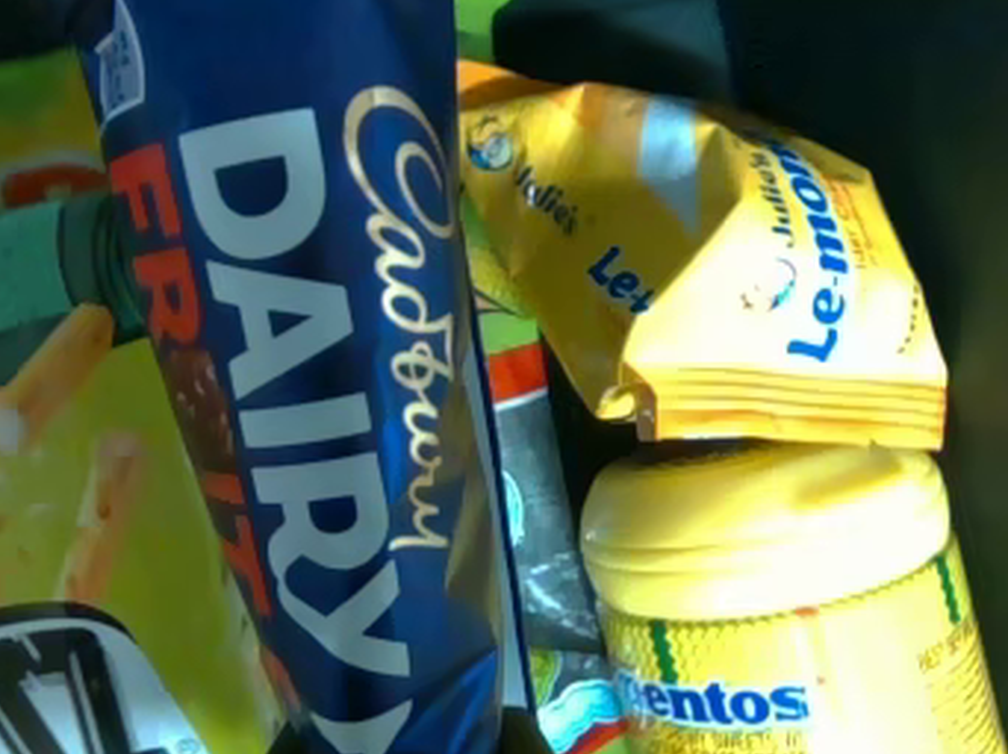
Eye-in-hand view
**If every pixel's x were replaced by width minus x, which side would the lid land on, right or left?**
left

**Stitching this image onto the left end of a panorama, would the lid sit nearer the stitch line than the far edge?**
yes

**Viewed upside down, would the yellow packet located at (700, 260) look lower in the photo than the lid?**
yes

